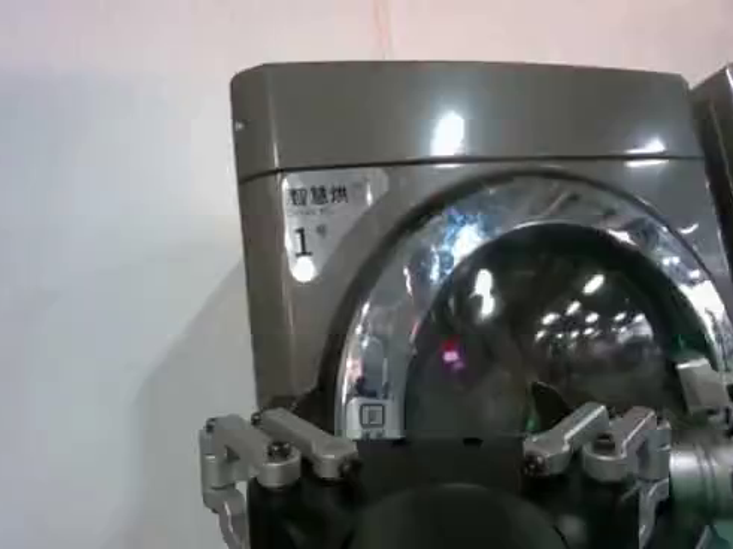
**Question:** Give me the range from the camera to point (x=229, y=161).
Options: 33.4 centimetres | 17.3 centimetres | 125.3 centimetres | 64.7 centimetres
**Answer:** 125.3 centimetres

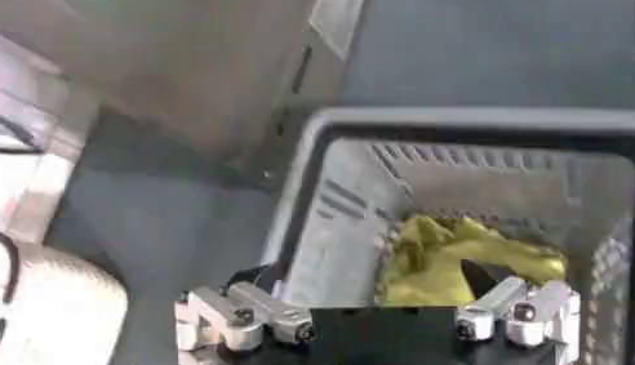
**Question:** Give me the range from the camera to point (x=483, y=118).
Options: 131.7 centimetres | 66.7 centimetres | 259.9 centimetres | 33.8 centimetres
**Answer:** 33.8 centimetres

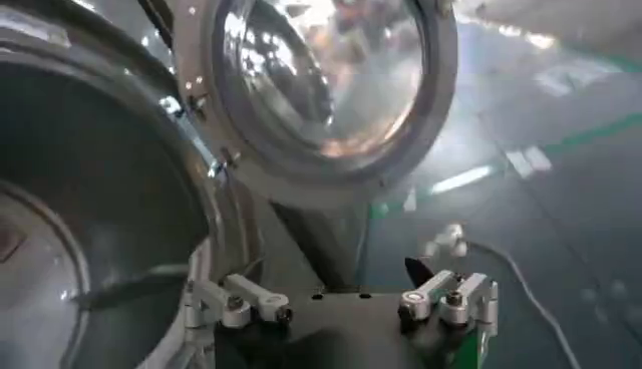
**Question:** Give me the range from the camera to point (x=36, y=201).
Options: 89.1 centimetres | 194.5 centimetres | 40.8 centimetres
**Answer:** 89.1 centimetres

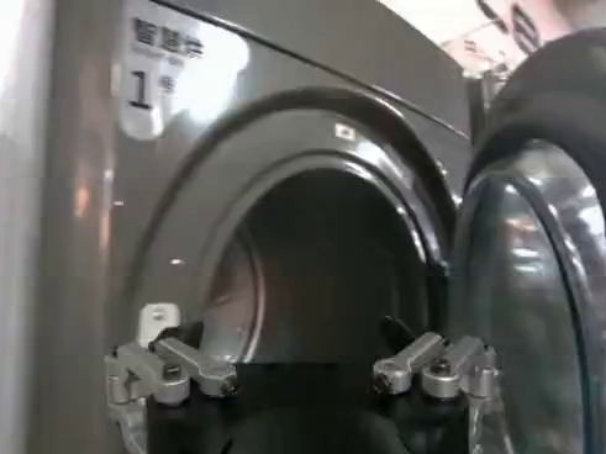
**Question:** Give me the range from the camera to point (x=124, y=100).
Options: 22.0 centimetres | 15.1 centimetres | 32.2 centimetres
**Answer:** 32.2 centimetres

